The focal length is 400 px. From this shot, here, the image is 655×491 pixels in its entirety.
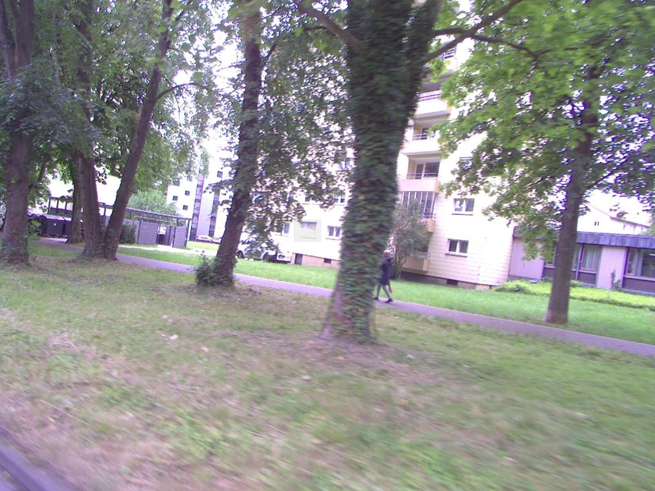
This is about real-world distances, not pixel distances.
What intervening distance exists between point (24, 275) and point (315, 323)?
22.2ft

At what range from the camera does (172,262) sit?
64.3 feet

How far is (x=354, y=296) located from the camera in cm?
574

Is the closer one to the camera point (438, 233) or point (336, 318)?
point (336, 318)

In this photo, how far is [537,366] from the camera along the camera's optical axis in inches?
273

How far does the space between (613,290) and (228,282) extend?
2395 cm

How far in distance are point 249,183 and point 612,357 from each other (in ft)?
28.0

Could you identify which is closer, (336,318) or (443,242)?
(336,318)

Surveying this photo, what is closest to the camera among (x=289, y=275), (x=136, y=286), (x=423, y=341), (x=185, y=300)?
(x=423, y=341)

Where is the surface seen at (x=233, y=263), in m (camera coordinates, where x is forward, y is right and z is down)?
(11.72, -2.76, 0.52)

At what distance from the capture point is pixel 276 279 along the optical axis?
55.8 ft

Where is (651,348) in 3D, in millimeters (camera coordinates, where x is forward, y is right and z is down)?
(10416, 8215, 2520)

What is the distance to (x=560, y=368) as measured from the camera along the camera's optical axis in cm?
690

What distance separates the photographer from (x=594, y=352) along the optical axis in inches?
340

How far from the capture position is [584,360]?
25.7ft

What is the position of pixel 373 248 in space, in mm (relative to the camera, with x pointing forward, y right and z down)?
(5714, 642, 51)

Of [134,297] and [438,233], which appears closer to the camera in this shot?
[134,297]

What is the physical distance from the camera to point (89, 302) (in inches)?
277

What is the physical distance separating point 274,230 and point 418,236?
16.1 metres

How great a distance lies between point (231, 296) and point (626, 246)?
81.5 ft

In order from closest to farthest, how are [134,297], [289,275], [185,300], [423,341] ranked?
[423,341], [134,297], [185,300], [289,275]

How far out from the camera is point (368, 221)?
5.60 m

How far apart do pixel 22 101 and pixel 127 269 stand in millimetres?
6349
